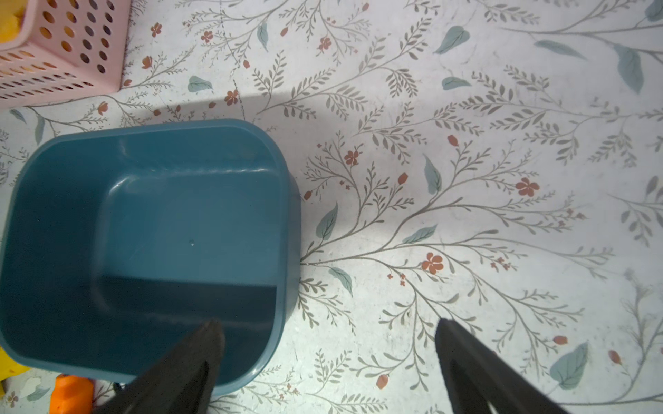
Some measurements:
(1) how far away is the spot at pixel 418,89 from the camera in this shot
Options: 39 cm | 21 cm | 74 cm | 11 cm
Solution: 21 cm
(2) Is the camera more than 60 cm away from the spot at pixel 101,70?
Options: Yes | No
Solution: No
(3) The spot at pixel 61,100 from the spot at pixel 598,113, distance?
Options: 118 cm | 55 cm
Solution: 55 cm
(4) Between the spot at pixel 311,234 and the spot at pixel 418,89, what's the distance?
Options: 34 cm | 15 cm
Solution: 15 cm
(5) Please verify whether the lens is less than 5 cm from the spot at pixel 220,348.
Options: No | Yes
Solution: No
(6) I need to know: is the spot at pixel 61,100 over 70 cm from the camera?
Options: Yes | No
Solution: No
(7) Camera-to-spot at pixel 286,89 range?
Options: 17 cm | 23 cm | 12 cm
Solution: 23 cm
